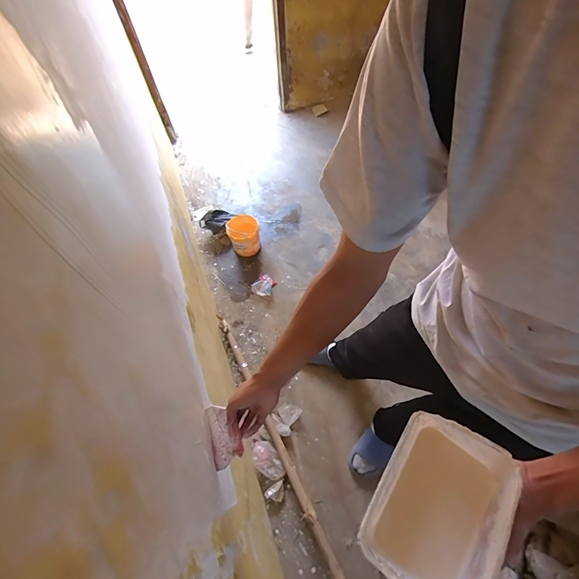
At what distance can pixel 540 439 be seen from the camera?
44.4 centimetres

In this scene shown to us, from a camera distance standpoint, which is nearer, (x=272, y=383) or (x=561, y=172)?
(x=561, y=172)

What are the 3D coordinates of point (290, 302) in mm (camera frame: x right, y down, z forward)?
(7, 60, 1524)

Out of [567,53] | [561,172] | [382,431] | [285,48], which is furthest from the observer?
[285,48]

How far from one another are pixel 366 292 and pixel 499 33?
1.003ft

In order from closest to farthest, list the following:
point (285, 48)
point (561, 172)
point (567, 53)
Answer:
point (567, 53) → point (561, 172) → point (285, 48)

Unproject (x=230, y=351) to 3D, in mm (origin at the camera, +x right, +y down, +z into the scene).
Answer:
(-253, 264, 1396)

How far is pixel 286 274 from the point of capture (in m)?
1.581

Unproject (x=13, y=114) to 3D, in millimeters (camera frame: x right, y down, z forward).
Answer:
(-494, -313, 587)

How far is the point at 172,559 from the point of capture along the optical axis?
1.162ft

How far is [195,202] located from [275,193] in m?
0.437

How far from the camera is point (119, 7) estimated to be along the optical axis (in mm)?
1445

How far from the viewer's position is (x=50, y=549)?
208 millimetres

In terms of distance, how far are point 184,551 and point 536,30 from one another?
557 mm

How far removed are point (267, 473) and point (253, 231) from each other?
3.253 feet

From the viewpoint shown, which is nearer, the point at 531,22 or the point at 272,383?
the point at 531,22

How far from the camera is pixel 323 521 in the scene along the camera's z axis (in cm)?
110.0

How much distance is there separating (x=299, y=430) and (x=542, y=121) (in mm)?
1232

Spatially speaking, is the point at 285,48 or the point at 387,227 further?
the point at 285,48

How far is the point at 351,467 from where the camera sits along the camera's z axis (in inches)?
45.70

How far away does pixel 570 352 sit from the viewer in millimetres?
335

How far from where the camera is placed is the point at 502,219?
25.6 centimetres

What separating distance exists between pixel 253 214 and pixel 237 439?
1323 mm
